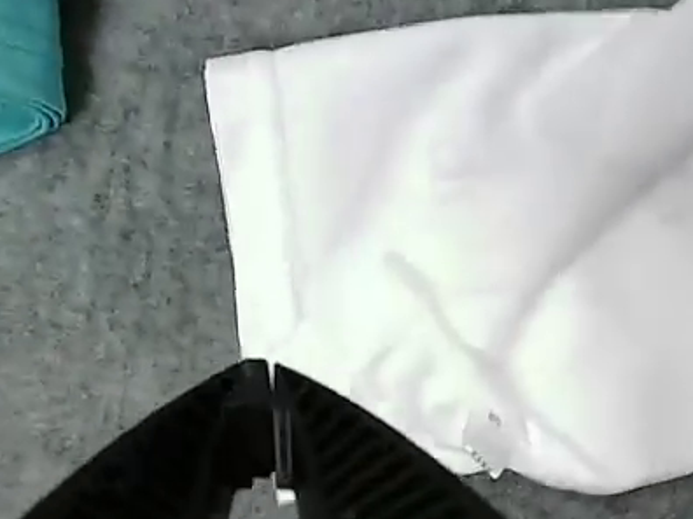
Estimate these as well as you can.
<question>Tell me how far into the scene the point at [422, 229] sits, measured from the camera. (Unit: meters) Use a full sentence.</question>
<answer>In this image, the depth of the point at [422, 229] is roughly 0.247 meters.</answer>
<question>Can you tell how far the point at [195, 95] is from the camera? (Unit: meters) Use a full sentence.</question>
<answer>By my estimate, the point at [195, 95] is 0.241 meters from the camera.</answer>
<question>How far does the camera sit from the point at [67, 135]? (Unit: meters) Use a full sentence.</question>
<answer>Relative to the camera, the point at [67, 135] sits at a depth of 0.242 meters.</answer>
<question>Need depth of the point at [452, 65] from the camera. (Unit: meters) Use a full sentence.</question>
<answer>The z-distance from the camera to the point at [452, 65] is 0.240 meters.</answer>
<question>please estimate depth for the point at [317, 481]
(Unit: meters) Use a full sentence.</question>
<answer>Relative to the camera, the point at [317, 481] sits at a depth of 0.101 meters.</answer>
<question>Between the point at [67, 135] and the point at [543, 98], what's the distance? (Unit: meters) Use a full sentence.</question>
<answer>distance from the point at [67, 135] to the point at [543, 98] is roughly 0.145 meters</answer>
